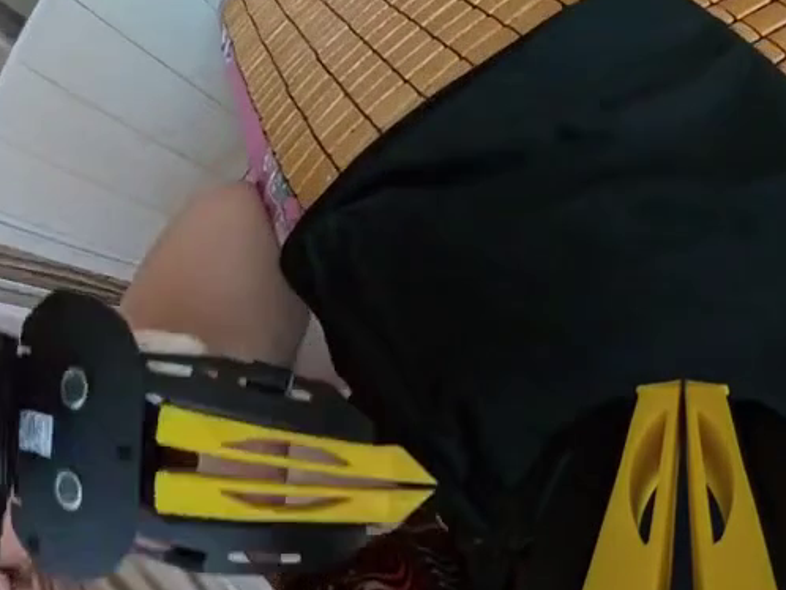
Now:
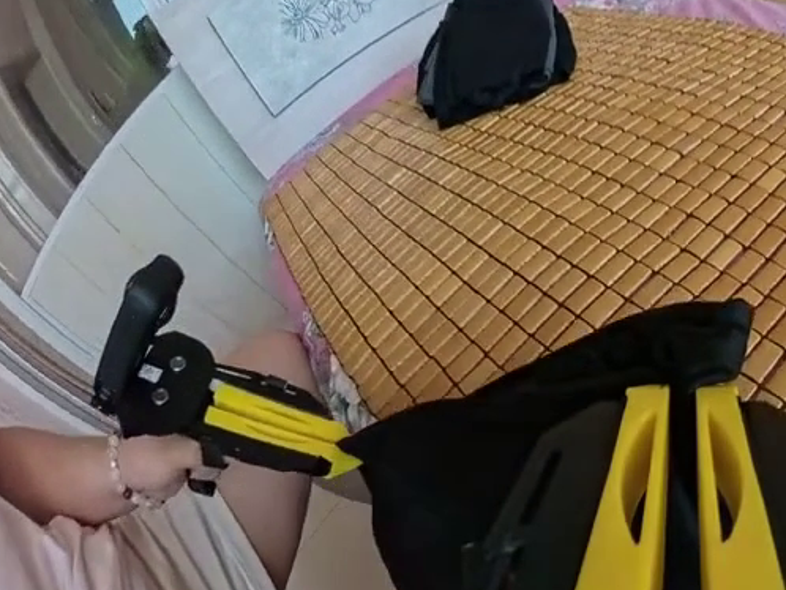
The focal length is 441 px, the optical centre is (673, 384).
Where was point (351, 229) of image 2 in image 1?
[339, 27]
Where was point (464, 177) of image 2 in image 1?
out of view
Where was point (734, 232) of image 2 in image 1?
out of view
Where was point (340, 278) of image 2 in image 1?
[321, 100]
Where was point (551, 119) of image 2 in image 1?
out of view
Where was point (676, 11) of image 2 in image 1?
out of view
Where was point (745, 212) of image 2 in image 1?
out of view
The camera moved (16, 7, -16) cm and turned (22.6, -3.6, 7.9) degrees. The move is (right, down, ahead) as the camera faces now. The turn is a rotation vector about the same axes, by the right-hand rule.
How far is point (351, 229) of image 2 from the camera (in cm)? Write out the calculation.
In image 1: (339, 27)
Lens distortion: too large to triangulate
Estimated depth ≈ 61.1 cm
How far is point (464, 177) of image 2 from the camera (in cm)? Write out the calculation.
In image 1: out of view, so can't triangulate
Estimated depth ≈ 60.7 cm
